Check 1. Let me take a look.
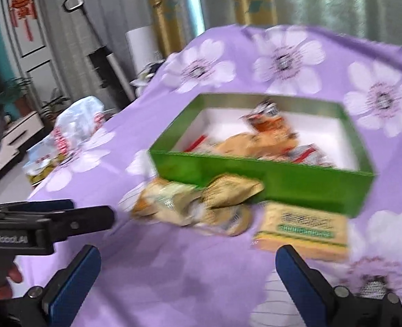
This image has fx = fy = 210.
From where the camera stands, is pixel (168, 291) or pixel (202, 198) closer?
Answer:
pixel (168, 291)
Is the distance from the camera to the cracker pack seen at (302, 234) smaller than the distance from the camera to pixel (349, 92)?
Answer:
yes
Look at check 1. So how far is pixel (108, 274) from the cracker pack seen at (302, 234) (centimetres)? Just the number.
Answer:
21.0
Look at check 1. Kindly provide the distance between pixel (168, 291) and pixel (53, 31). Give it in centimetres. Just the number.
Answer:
250.5
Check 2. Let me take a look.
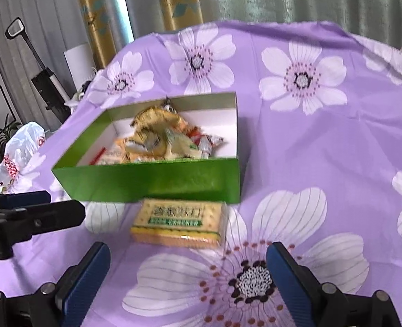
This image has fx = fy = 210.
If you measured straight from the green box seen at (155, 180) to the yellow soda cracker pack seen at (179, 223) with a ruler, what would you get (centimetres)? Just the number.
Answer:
5.9
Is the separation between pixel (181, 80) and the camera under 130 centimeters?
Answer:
yes
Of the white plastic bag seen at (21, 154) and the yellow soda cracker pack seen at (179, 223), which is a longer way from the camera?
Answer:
white plastic bag
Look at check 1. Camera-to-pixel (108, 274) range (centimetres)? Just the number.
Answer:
19.1
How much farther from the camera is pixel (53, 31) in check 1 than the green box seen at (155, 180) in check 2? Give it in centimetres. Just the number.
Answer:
123.6
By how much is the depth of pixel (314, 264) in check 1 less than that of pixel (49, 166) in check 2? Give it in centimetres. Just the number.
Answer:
22.2
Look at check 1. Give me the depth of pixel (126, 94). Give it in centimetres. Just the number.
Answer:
138.0
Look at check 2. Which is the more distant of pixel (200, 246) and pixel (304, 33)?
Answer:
pixel (304, 33)
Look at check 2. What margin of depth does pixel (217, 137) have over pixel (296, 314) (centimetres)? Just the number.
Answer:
27.6
